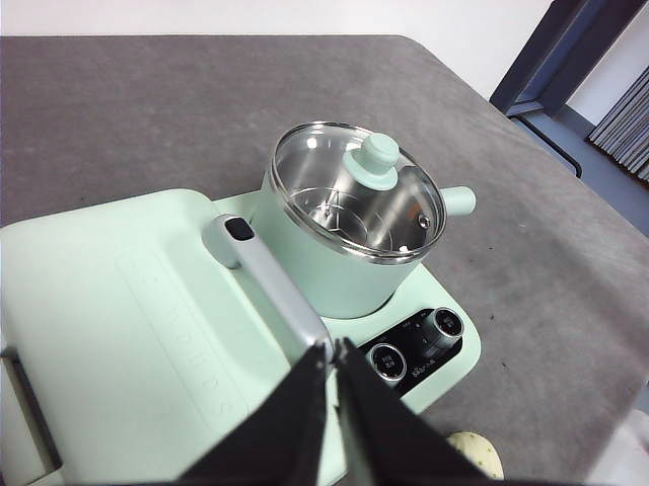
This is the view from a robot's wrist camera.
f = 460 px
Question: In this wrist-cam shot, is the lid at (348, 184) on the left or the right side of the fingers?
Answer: Right.

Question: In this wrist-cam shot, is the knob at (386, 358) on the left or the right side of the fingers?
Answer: Right.

